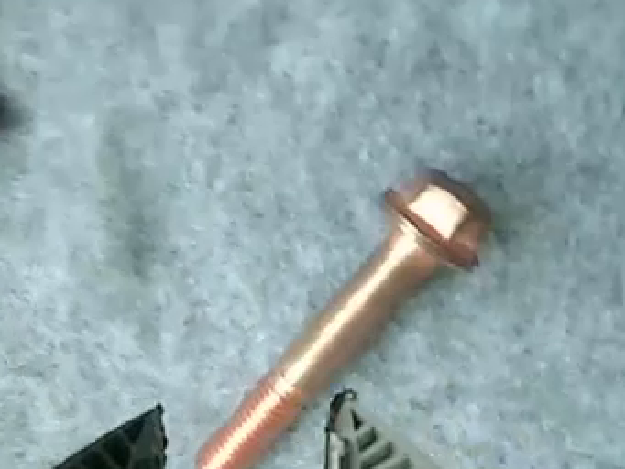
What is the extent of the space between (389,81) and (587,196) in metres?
0.040

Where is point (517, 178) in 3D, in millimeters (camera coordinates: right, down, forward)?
(35, -9, 152)

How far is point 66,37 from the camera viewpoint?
143 mm

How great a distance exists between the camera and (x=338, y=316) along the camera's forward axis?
6.00 inches

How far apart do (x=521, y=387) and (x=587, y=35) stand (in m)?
0.064

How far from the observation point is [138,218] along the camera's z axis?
152 millimetres

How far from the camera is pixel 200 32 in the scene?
0.471 feet

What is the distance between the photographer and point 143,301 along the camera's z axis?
0.156 metres

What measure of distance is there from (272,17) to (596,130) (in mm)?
58

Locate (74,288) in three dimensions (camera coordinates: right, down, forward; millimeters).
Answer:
(-46, 10, 155)

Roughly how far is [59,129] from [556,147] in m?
0.087

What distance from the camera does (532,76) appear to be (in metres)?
0.147

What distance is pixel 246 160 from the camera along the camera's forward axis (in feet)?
0.491

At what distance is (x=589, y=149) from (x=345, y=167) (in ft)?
0.135

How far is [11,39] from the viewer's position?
143mm

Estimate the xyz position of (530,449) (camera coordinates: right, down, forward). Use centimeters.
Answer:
(4.3, 4.2, 16.6)

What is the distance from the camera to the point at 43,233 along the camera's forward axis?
0.499 ft

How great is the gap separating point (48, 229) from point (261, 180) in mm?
41
